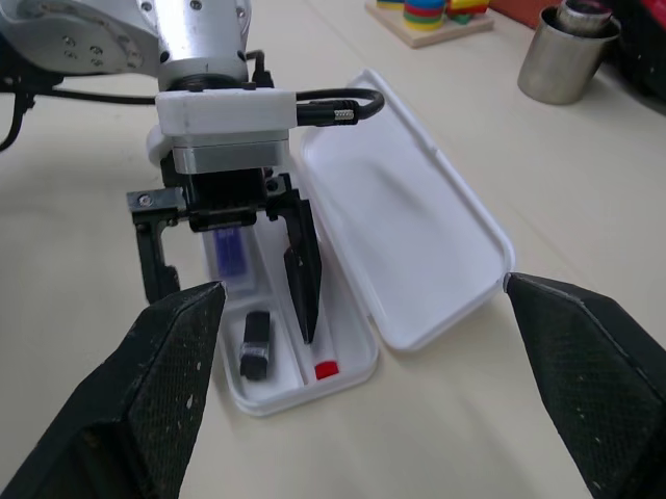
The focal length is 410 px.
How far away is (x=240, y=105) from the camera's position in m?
0.155

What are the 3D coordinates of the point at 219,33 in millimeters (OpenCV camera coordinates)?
(-53, -104, 191)

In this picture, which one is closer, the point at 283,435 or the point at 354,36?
the point at 283,435

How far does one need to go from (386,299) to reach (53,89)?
0.255m

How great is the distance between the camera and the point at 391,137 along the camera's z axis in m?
0.259

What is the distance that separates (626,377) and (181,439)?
0.074m

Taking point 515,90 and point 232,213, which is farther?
point 515,90

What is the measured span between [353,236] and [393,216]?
0.042 m

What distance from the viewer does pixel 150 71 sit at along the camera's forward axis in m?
0.223

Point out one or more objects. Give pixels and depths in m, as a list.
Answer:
- purple highlighter (230, 254): 0.283 m

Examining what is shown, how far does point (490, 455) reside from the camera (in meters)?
0.228

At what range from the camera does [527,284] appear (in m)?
0.094

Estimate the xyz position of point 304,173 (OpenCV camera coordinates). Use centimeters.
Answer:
(-2.2, -6.6, 34.5)

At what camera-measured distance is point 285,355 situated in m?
0.259

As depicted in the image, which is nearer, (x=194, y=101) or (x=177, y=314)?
(x=177, y=314)

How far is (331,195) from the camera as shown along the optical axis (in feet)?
1.019

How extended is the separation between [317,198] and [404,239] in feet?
0.300

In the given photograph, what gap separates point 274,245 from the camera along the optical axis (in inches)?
12.06
